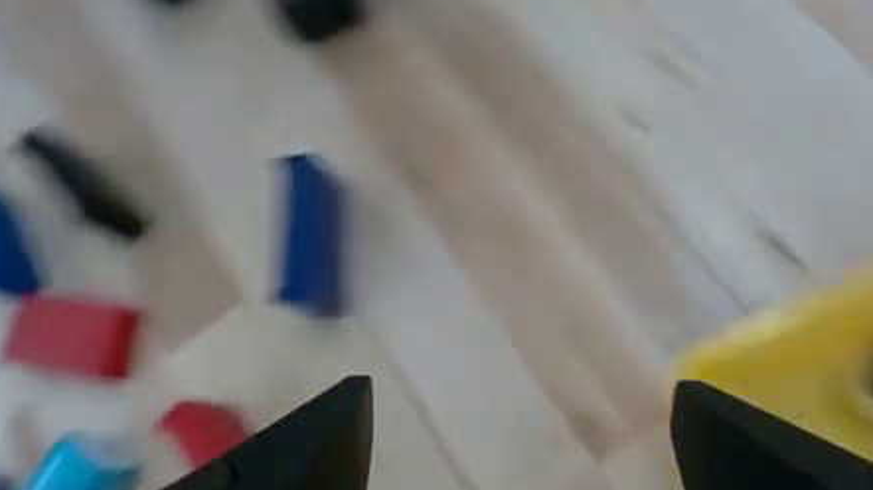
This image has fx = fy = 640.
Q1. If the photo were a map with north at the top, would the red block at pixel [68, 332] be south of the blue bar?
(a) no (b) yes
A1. b

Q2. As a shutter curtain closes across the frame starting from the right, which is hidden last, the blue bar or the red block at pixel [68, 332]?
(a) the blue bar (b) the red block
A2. b

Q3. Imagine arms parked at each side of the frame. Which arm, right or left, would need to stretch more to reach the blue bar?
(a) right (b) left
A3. a

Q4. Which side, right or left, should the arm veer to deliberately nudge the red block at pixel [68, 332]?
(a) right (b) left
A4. b

